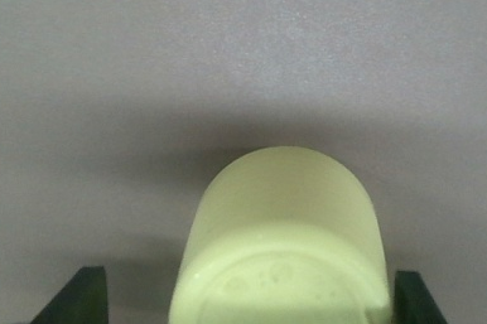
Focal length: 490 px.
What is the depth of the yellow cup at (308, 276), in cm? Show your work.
Real size ≈ 5.2 cm
Edge pixels: (178, 276), (386, 276)
Size in the image = 386 − 178 = 208 px
Depth = focal length × real size / size in the image = 490 × 5.2 / 208 = 12.2 cm
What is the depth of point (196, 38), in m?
0.20
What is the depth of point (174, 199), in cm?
19.8
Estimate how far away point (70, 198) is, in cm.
19.9
